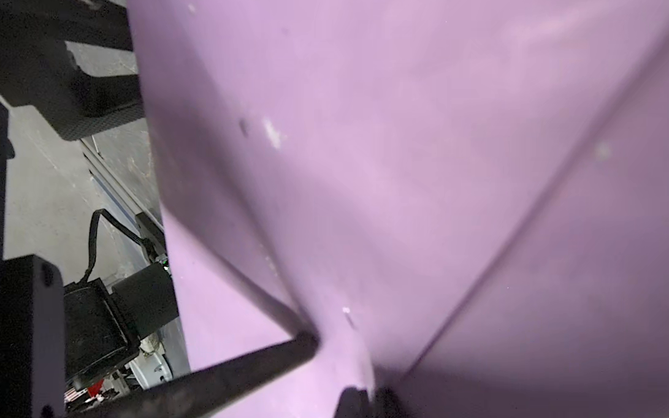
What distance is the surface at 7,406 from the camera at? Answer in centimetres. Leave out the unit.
12.1

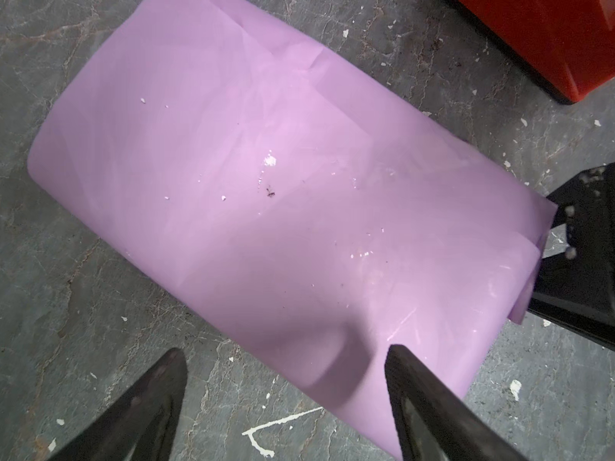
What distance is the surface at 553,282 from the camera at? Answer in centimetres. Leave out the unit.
13.0

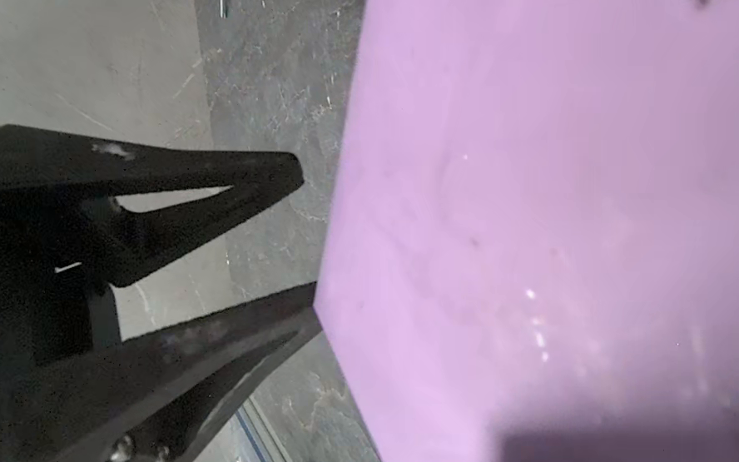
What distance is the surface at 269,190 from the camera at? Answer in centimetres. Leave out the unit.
19.8

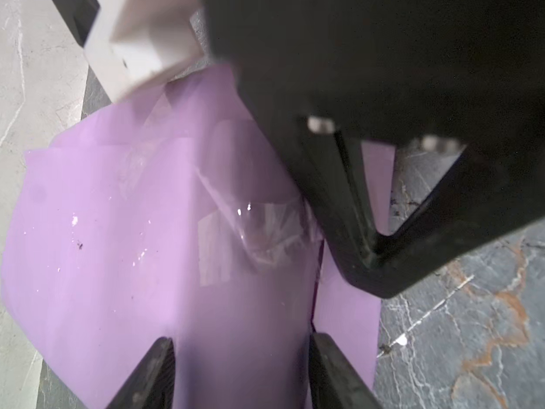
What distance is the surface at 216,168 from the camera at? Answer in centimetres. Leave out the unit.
9.6

